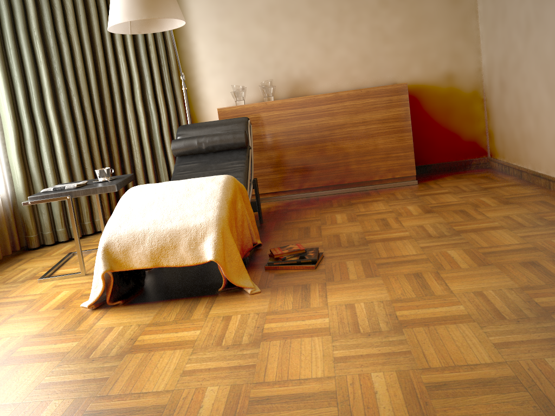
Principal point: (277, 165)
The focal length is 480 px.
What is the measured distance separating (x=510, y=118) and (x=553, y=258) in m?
2.09

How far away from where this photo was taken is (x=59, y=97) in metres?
3.78

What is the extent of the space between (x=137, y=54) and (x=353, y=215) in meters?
2.38

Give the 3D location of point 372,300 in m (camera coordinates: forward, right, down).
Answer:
(2.01, 0.40, 0.57)

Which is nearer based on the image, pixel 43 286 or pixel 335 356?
pixel 335 356

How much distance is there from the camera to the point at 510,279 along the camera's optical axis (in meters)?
2.03

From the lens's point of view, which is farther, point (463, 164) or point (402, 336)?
point (463, 164)

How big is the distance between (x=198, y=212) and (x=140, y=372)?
824 millimetres

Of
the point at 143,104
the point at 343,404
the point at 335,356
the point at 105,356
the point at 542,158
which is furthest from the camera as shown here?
the point at 143,104

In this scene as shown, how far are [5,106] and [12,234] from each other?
947 mm

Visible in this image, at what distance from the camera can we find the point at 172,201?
2443 mm

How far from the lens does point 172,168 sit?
4411 mm

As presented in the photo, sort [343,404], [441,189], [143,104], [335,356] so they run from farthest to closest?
[143,104] → [441,189] → [335,356] → [343,404]

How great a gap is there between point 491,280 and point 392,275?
42 centimetres

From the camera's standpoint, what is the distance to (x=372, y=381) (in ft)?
4.75

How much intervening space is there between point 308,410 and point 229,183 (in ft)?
4.59

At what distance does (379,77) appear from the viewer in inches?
179

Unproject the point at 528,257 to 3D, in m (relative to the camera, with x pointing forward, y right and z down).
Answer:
(2.24, 1.18, 0.43)

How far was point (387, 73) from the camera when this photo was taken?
4.54m

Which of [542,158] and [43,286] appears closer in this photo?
[43,286]

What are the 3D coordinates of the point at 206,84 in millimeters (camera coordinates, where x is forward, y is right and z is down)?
(4673, -690, -788)

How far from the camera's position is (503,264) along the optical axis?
7.24 feet

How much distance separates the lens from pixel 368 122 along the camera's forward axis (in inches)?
165
